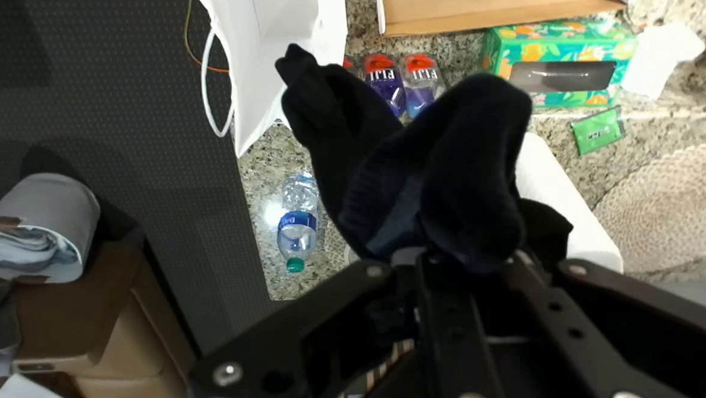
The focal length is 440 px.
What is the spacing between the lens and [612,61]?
2.286ft

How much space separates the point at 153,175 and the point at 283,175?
1.298 m

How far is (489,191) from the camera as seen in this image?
0.367 feet

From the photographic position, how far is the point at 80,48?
1541 millimetres

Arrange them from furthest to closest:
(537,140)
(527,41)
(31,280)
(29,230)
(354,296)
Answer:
(31,280) → (29,230) → (537,140) → (527,41) → (354,296)

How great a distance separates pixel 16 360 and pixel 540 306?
2.046 m

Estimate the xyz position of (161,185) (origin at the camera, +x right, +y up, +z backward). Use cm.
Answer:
(-80.9, 5.7, -190.6)

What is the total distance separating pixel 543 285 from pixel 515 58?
26.10 inches

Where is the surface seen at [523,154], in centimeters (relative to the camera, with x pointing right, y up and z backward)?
(27.7, 7.2, -71.1)

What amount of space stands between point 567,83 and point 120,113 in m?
1.566

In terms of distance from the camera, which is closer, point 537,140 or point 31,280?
point 537,140

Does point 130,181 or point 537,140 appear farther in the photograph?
point 130,181

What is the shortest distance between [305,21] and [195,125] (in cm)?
117.9

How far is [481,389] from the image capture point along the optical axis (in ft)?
0.233

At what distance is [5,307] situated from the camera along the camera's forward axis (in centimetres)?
175.2

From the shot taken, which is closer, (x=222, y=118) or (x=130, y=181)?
(x=222, y=118)

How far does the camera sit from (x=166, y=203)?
77.51 inches

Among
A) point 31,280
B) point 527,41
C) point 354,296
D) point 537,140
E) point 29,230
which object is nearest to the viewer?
point 354,296

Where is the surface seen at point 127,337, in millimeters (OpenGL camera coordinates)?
(-958, -587, -1914)

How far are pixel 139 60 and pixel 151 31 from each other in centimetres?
11.9

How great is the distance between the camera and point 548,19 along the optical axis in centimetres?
70.2

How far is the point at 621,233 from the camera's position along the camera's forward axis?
3.047 feet

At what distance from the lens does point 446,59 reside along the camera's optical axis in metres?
0.780
